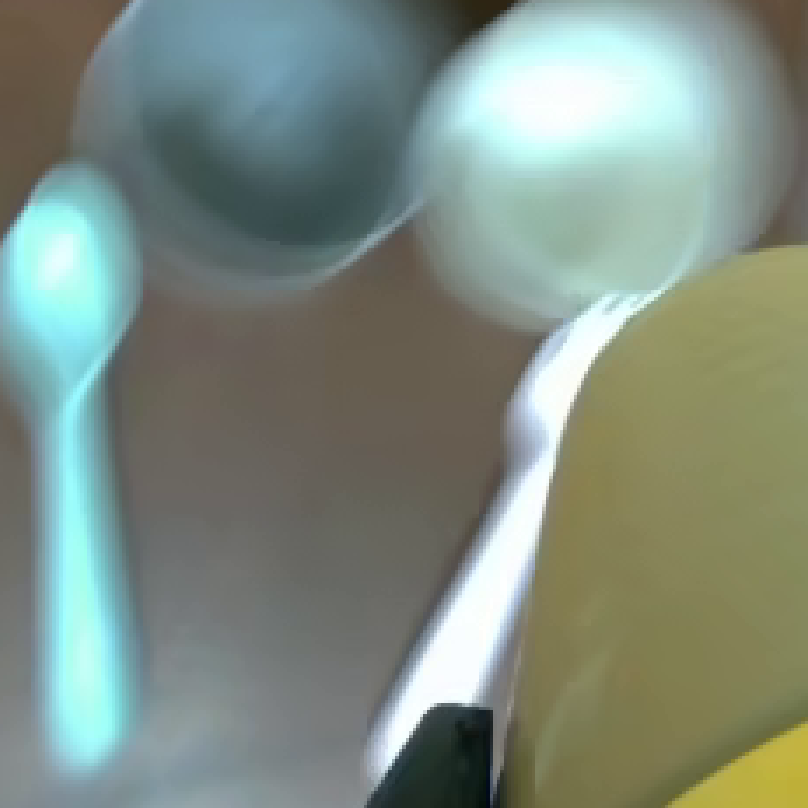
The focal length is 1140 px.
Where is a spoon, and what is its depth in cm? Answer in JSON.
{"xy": [64, 274], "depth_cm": 32.1}
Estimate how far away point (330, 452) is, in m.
0.338
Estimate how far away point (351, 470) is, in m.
0.339
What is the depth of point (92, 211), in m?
0.324
